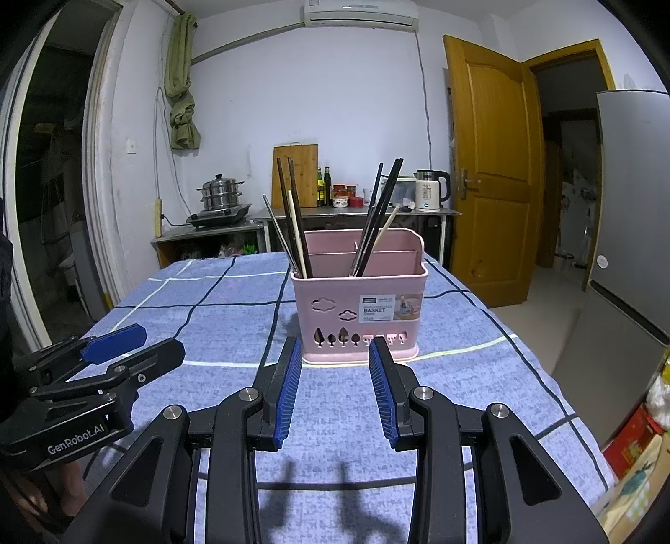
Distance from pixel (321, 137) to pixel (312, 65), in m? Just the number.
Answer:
0.59
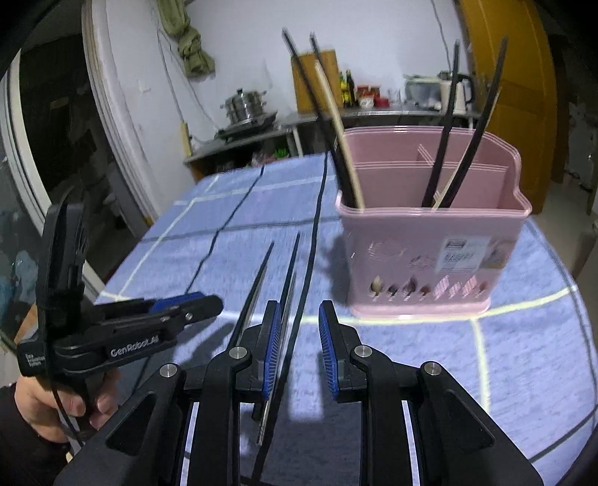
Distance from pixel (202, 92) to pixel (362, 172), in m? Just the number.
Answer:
1.86
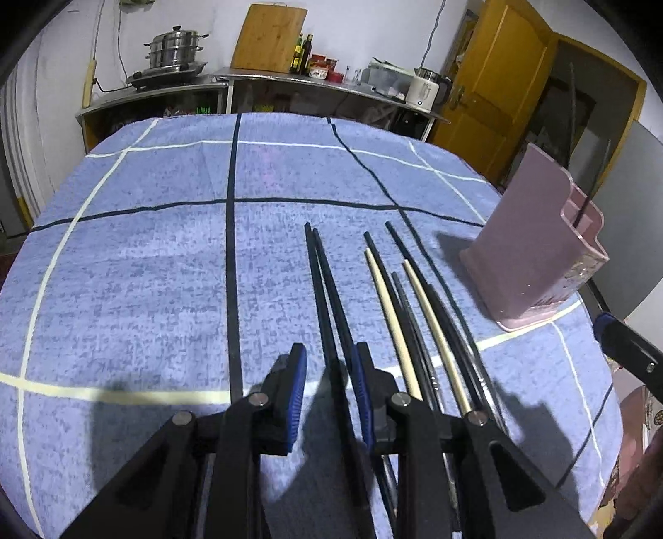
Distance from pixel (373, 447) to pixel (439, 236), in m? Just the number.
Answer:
0.23
